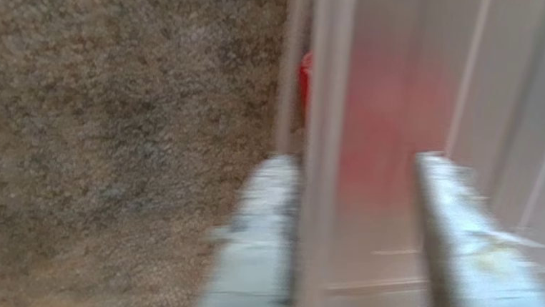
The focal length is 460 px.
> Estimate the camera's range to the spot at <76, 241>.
About 23 cm.
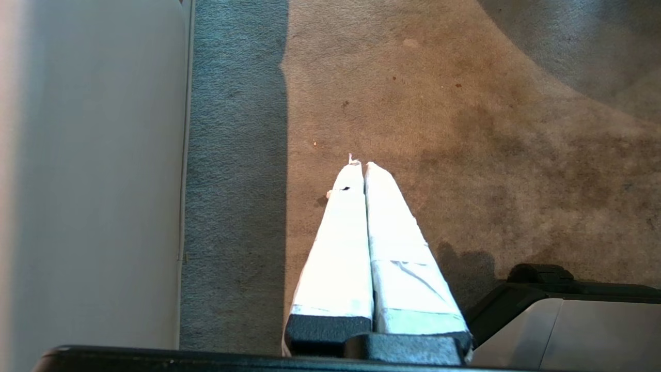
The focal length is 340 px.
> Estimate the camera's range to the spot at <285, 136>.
About 65 cm.
